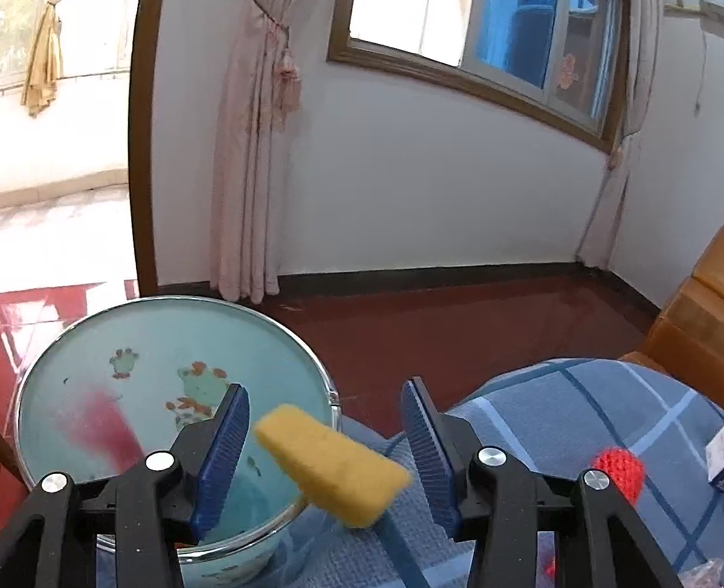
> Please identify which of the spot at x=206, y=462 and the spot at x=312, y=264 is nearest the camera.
the spot at x=206, y=462
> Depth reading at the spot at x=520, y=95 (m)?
1.38 m
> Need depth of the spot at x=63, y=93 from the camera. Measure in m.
1.63 m
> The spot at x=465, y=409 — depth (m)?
0.24 m
